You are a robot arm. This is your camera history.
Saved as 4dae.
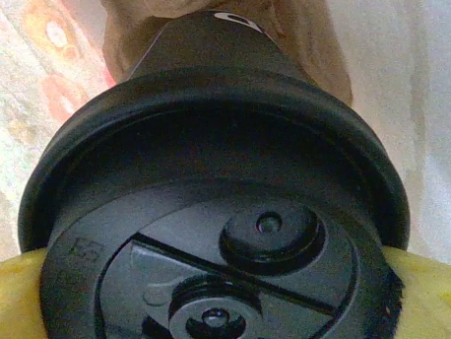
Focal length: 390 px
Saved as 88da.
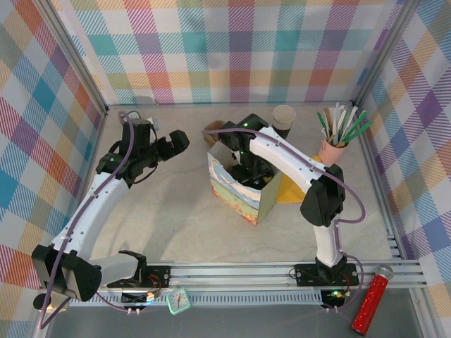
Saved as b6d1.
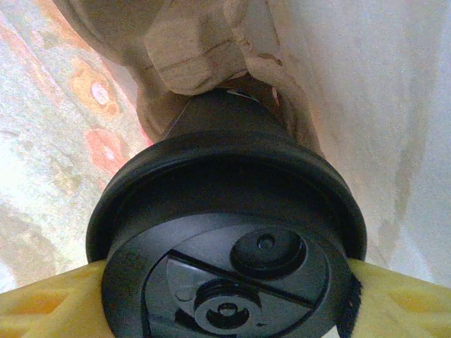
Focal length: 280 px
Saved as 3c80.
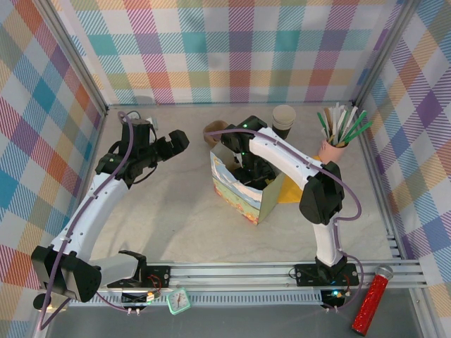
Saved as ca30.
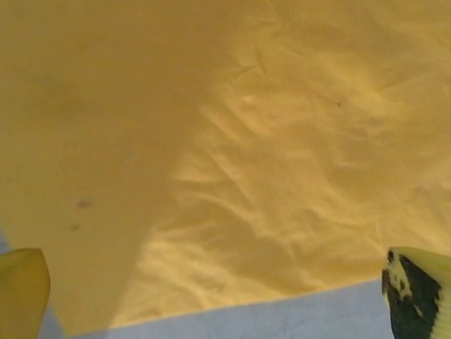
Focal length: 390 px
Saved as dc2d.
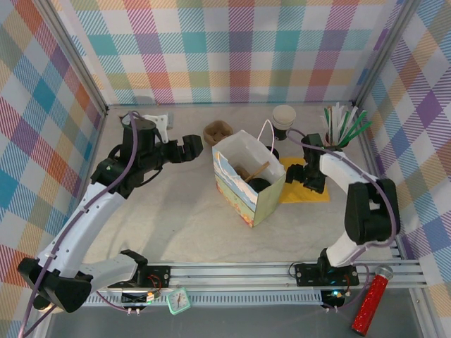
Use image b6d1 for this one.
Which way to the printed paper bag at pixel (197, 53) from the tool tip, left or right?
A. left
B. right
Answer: A. left
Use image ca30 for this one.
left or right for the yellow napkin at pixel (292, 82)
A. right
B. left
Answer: A. right
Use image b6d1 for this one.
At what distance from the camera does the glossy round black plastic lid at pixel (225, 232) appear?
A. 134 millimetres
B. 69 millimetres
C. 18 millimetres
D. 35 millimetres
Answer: B. 69 millimetres
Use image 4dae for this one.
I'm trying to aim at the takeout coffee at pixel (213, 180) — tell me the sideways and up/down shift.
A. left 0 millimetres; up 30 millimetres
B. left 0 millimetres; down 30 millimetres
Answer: A. left 0 millimetres; up 30 millimetres
